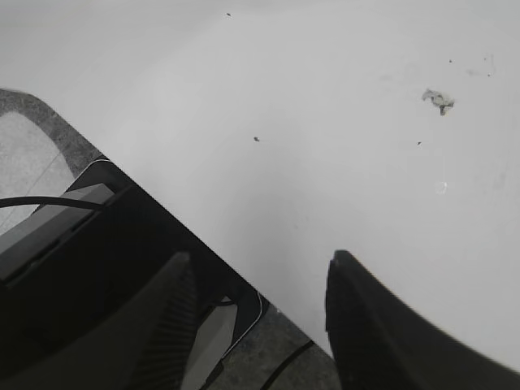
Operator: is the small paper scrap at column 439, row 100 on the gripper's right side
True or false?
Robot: true
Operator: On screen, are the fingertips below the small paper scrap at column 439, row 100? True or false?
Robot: true
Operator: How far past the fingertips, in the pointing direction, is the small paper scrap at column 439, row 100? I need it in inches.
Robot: 7.9
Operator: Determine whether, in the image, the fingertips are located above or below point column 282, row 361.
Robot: above
